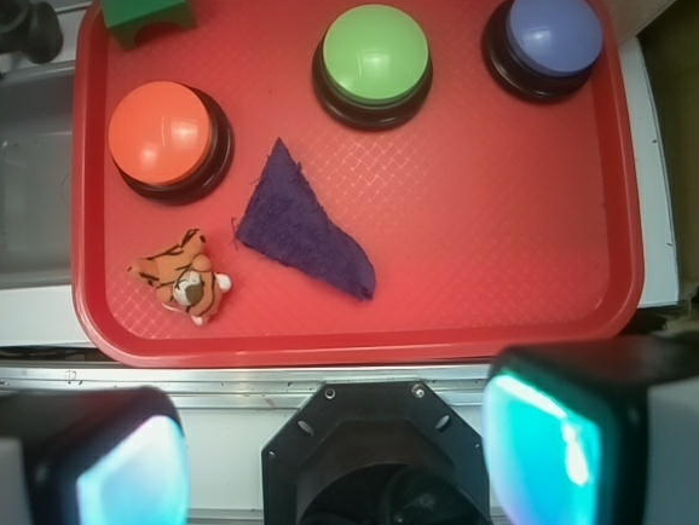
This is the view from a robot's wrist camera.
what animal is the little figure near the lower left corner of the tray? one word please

tiger

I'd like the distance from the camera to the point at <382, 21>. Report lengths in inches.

10.2 in.

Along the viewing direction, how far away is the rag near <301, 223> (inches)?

10.8 in.

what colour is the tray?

the tray is red.

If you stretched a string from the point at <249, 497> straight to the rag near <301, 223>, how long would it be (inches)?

7.9 in.

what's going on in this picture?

a robot gripper's camera is looking down at a tray holding three round push buttons, a folded piece of cloth, a small toy and part of a block.

